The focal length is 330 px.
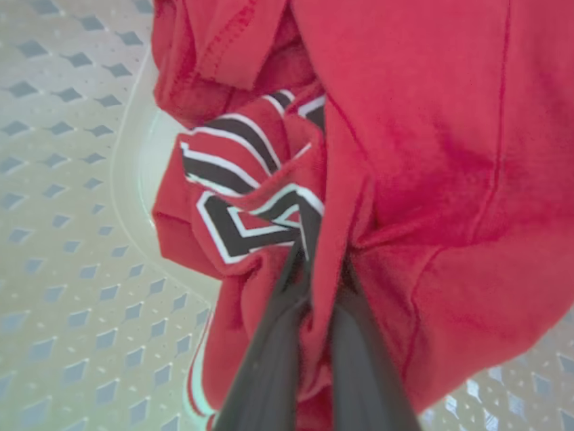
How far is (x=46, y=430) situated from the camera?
127mm

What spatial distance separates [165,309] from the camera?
17.5 centimetres

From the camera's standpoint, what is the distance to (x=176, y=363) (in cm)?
17.4

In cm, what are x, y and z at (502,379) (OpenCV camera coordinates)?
(8.6, 6.6, 12.1)

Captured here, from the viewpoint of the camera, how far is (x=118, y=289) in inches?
6.57

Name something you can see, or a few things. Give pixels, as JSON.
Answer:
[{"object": "crumpled red clothing", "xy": [455, 144]}]

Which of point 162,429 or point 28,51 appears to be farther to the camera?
point 162,429

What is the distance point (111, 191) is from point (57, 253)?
0.04 m

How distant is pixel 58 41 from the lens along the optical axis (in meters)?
0.11

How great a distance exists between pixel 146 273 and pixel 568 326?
18.7 cm

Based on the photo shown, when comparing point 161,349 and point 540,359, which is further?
point 161,349

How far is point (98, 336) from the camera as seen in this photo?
161 mm

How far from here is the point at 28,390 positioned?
0.13 metres

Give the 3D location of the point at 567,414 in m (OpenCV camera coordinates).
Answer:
(0.093, 0.066, 0.095)

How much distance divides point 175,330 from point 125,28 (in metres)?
0.14

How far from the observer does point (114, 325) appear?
165 mm

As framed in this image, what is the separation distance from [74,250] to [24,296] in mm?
26

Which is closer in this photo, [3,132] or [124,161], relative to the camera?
[3,132]
